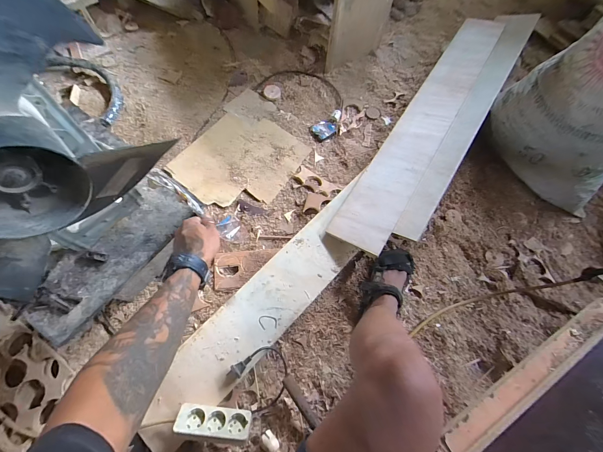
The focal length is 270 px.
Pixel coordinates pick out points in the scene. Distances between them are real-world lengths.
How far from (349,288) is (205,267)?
46.6 cm

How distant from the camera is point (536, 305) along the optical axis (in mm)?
765

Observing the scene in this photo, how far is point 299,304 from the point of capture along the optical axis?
73.3 centimetres

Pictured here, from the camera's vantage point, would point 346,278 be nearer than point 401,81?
Yes

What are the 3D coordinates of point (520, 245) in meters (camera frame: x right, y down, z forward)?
(0.682, 0.059, 0.856)

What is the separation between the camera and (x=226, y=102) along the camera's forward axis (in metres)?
1.088

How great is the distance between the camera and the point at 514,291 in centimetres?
77.4

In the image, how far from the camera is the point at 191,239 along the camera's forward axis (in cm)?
45.2

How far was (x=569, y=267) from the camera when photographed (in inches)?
32.28

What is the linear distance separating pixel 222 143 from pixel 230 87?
318 millimetres

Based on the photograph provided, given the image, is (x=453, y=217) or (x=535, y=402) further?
(x=453, y=217)

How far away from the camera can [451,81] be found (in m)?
1.066

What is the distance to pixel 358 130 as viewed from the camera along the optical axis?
3.433 ft

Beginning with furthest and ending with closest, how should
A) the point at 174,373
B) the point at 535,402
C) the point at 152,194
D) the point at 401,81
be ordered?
the point at 401,81 > the point at 174,373 > the point at 152,194 > the point at 535,402

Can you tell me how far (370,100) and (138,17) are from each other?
47.88 inches

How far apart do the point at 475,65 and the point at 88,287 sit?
1.457m

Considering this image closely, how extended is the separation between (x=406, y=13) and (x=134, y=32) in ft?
4.503

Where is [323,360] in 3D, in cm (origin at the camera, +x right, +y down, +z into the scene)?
(5.7, 35.3, 71.9)

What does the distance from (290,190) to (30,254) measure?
0.689 m

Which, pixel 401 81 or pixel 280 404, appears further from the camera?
pixel 401 81

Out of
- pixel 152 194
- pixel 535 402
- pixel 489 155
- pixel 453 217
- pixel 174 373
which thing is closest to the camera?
pixel 535 402

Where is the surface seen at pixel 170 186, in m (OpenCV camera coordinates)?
(-0.224, -0.067, 0.470)

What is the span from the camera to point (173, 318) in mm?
346
